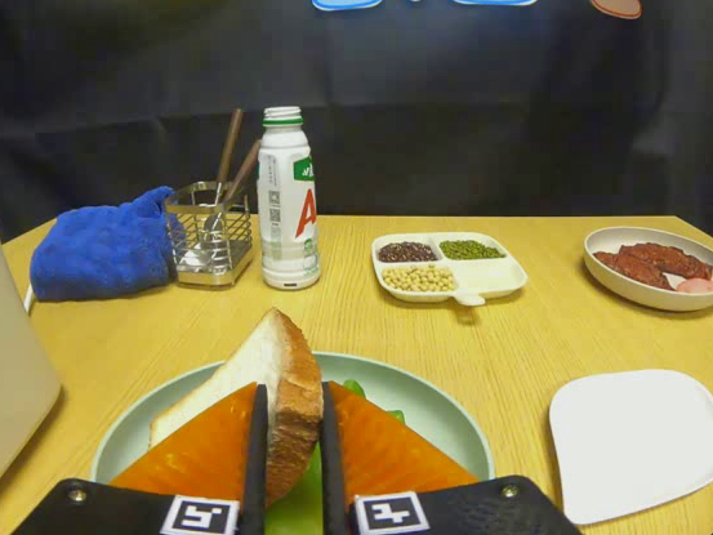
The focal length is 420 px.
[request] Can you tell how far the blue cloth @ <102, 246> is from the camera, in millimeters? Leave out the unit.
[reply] 416
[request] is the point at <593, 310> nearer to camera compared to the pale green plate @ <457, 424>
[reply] Nope
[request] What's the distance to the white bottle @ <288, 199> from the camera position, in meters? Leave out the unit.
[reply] 0.419
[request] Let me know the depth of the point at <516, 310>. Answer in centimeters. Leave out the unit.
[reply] 41.8
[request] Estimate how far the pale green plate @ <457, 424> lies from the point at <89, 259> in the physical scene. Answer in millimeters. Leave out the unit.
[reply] 405
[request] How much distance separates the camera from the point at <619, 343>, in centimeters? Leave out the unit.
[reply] 34.1
